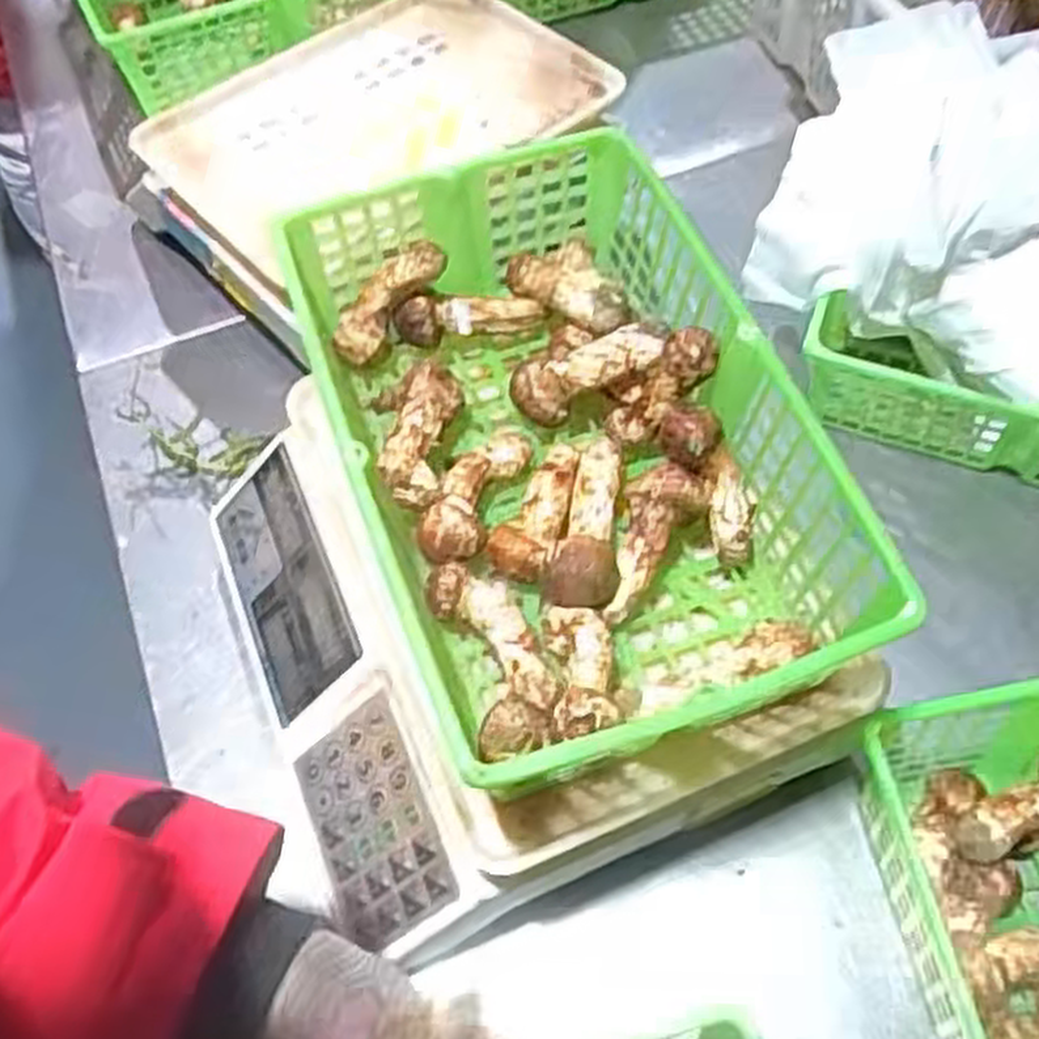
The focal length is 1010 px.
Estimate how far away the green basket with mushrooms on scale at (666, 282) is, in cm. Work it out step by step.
Endpoints: (500, 153), (709, 725)
True span ~ 32.8 cm
Apparent span = sqrt((709 - 500)**2 + (725 - 153)**2) = 609 px
Depth = focal length * true span / apparent span = 1010 * 32.8 / 609 = 54.4 cm
